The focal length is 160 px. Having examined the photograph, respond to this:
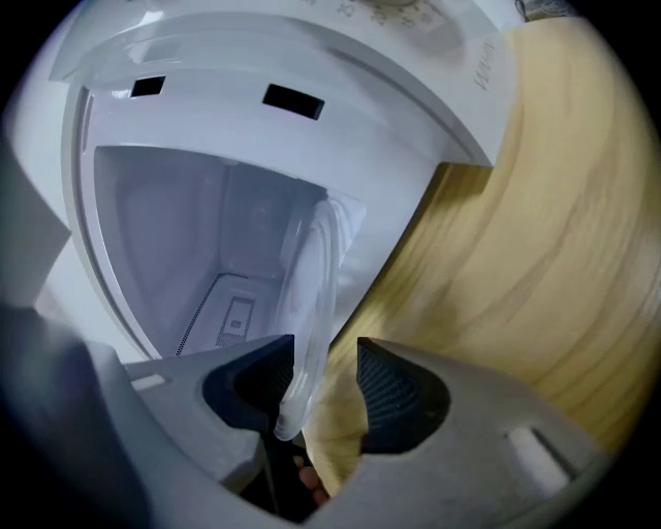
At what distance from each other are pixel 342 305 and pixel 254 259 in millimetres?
329

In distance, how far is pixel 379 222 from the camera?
0.084 m

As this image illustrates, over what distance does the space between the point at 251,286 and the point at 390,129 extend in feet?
1.364

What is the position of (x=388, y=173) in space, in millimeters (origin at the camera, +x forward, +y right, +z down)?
(70, 30, -45)

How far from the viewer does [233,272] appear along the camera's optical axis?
1.226 ft

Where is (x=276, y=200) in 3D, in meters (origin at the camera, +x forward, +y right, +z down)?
(0.311, -0.113, -0.131)

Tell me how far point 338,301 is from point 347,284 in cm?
2.0

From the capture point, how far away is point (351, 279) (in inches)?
4.07

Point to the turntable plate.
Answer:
(311,294)

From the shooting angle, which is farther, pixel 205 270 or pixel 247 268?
pixel 247 268

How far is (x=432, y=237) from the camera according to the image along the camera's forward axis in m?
0.090

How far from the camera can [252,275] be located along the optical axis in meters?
0.396

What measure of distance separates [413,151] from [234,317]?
0.391 m

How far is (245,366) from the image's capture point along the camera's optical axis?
4.8 centimetres

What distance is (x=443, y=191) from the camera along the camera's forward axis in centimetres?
8.4

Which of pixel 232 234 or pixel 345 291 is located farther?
pixel 232 234

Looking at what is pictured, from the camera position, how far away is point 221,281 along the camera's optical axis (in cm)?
33.6

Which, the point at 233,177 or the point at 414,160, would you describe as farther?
the point at 233,177
